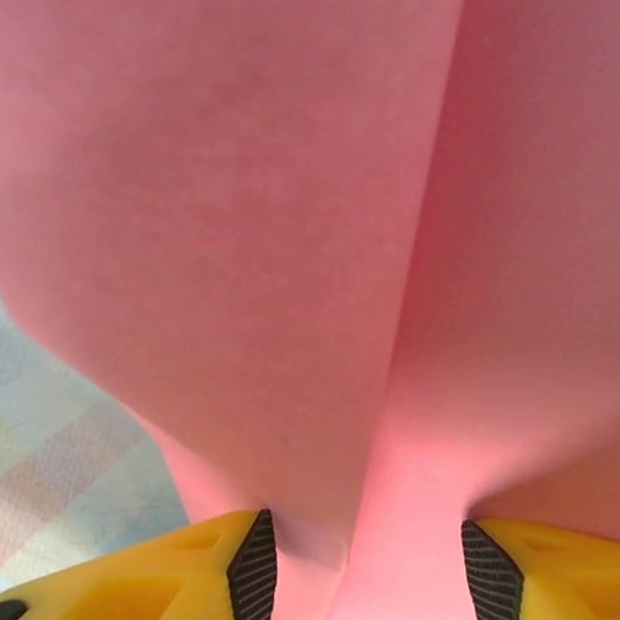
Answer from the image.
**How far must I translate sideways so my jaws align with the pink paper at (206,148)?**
21 mm left to line up with the pink paper at (206,148).

